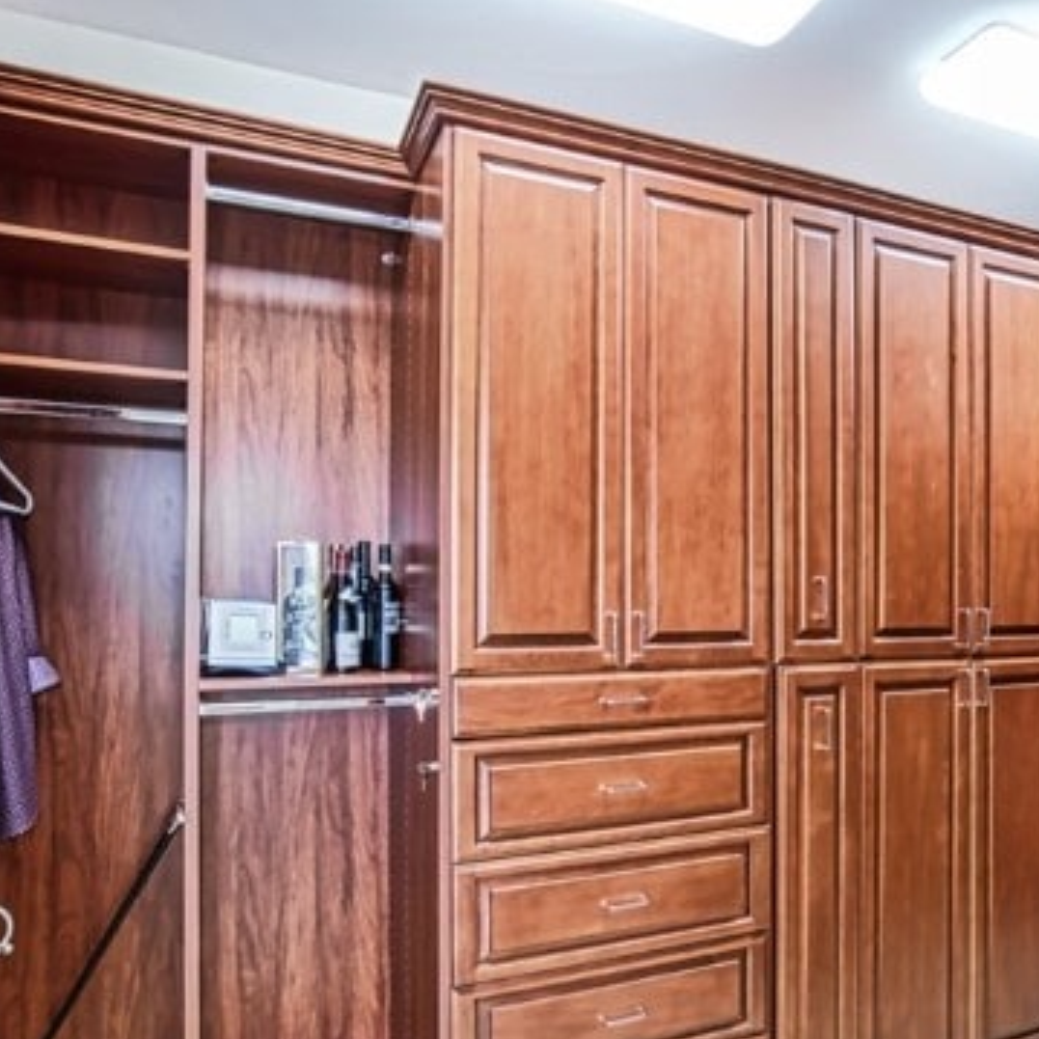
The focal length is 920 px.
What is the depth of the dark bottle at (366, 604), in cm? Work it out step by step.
Edges: (363, 540), (370, 669)
Actual size ≈ 32.7 cm
Apparent size = sqrt((370 - 363)^2 + (669 - 540)^2) = 129 px
Distance = focal length * actual size / apparent size = 920 * 32.7 / 129 = 233.2 cm
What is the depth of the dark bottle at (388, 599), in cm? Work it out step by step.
Edges: (386, 543), (386, 671)
Actual size ≈ 32.4 cm
Apparent size = 671 - 543 = 128 px
Distance = focal length * actual size / apparent size = 920 * 32.4 / 128 = 232.9 cm
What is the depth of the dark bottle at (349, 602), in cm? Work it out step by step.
Edges: (347, 547), (346, 674)
Actual size ≈ 31.6 cm
Apparent size = sqrt((347 - 346)^2 + (674 - 547)^2) = 127 px
Distance = focal length * actual size / apparent size = 920 * 31.6 / 127 = 228.9 cm
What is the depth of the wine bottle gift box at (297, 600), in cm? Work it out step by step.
Edges: (298, 539), (303, 676)
Actual size ≈ 34.0 cm
Apparent size = sqrt((303 - 298)^2 + (676 - 539)^2) = 137 px
Distance = focal length * actual size / apparent size = 920 * 34.0 / 137 = 228.3 cm
